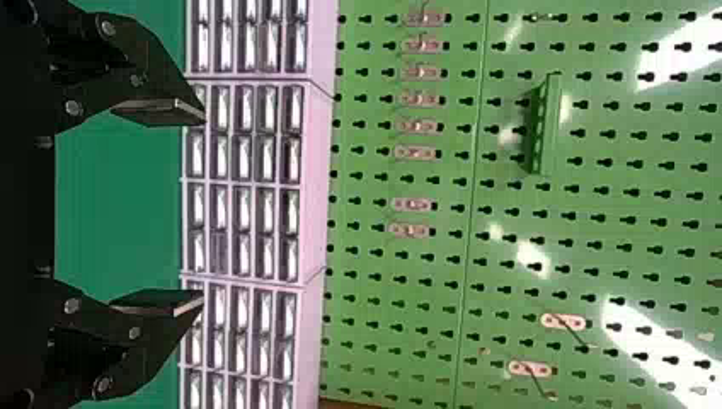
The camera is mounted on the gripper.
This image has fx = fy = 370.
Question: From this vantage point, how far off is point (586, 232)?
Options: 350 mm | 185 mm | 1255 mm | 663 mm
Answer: 663 mm

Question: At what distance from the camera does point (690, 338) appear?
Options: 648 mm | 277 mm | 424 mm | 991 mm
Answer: 648 mm

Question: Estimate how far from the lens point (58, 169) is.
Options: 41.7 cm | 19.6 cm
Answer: 41.7 cm

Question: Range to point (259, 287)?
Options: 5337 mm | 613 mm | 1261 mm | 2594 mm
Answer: 613 mm

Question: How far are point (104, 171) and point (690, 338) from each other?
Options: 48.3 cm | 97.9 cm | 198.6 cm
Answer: 97.9 cm

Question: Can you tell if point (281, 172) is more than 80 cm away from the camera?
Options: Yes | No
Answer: No

